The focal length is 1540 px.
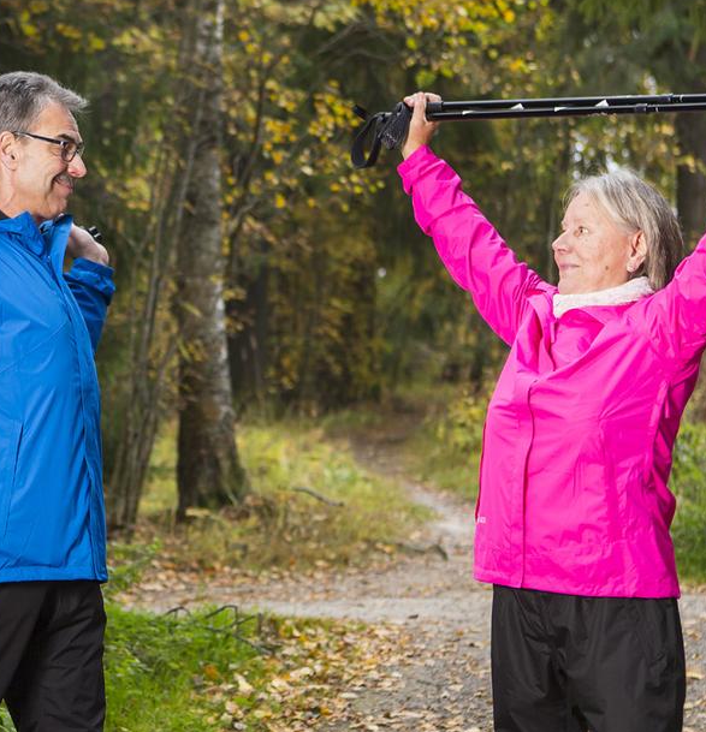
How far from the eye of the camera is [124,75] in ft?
43.6

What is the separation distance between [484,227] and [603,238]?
40 cm

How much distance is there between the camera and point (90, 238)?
3.85m

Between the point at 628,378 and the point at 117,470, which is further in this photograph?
the point at 117,470

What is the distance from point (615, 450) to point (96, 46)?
1021cm

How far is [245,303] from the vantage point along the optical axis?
82.0ft

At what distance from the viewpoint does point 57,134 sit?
3566 mm

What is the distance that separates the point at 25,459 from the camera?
3.34 m

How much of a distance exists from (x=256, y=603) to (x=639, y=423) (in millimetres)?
6213

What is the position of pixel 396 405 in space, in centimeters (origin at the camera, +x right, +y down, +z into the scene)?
(76, 70, 2709)

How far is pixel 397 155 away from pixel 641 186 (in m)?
12.5

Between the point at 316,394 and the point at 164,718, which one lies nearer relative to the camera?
the point at 164,718

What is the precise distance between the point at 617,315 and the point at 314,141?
13.2 meters

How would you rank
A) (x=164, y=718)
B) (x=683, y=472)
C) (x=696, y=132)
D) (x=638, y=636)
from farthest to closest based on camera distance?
1. (x=696, y=132)
2. (x=683, y=472)
3. (x=164, y=718)
4. (x=638, y=636)

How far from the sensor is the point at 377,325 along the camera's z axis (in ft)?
88.6

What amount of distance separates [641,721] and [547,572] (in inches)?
15.5

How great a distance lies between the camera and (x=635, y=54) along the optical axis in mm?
16268

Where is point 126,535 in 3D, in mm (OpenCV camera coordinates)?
(-1783, 1336, 12090)

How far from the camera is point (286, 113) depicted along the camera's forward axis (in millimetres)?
17601

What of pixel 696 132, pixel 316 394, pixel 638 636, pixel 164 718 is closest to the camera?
pixel 638 636

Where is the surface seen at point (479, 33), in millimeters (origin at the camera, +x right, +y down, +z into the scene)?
(1186, -3124, 14793)

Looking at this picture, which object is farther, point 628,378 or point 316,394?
point 316,394

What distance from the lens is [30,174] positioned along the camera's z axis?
3.57 meters
